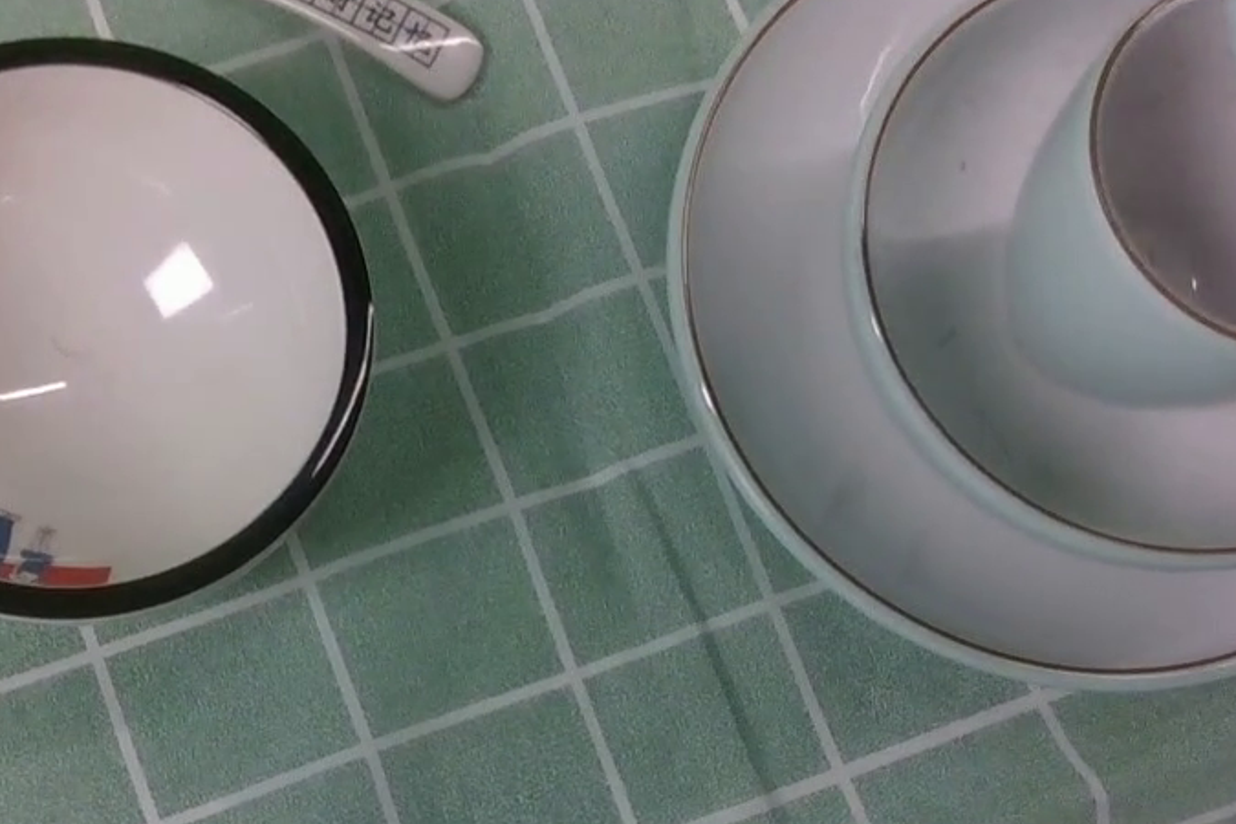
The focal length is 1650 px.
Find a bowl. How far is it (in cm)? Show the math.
Location: (70, 315)
Endpoints: (64, 39), (64, 619)
Apparent span = 619 - 39 = 580 px
Actual span ≈ 11.4 cm
Distance from the camera = focal length · actual span / apparent span = 1650 · 11.4 / 580 = 32.4 cm
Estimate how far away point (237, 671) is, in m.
0.354
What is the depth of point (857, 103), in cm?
37.8
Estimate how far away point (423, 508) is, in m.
0.363
